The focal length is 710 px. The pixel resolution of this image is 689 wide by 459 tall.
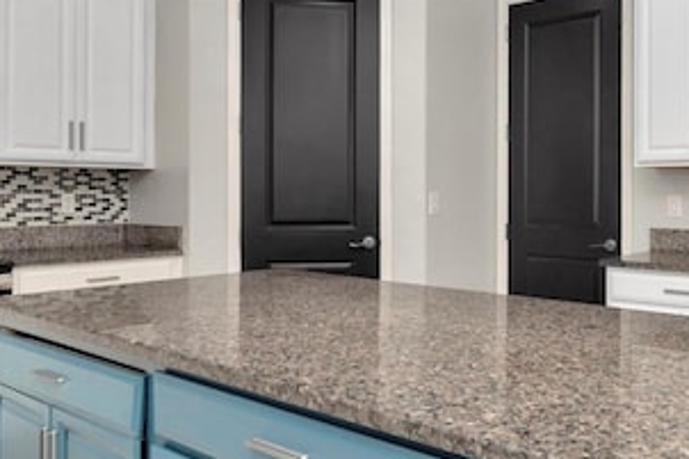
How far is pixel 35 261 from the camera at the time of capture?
11.6ft

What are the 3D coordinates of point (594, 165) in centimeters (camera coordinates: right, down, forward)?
(137, -35, 373)

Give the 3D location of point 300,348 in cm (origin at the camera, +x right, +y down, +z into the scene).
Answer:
(-7, 21, 134)

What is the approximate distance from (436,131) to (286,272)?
1.62 metres

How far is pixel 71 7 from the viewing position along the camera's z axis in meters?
3.88

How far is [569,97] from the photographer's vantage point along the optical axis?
12.6ft

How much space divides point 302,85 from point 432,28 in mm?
761

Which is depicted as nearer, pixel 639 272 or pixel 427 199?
pixel 639 272

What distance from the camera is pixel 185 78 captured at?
396 cm

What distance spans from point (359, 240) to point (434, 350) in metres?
2.58

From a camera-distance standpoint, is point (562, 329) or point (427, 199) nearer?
point (562, 329)

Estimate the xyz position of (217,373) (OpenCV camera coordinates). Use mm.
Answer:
(-197, 236, 1250)

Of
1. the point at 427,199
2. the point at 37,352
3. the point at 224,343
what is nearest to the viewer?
the point at 224,343

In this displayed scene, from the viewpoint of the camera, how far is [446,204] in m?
3.94

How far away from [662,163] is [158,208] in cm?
269

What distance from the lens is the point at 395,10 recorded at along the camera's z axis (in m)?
3.82

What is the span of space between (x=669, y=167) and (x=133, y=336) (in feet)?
9.23

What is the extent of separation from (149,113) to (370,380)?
11.0 ft

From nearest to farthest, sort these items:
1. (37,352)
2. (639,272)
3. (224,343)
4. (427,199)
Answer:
(224,343)
(37,352)
(639,272)
(427,199)

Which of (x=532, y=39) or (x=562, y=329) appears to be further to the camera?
(x=532, y=39)

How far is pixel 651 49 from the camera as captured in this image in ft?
10.4

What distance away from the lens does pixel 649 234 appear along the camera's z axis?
3.52m

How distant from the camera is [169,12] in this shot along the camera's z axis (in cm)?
407
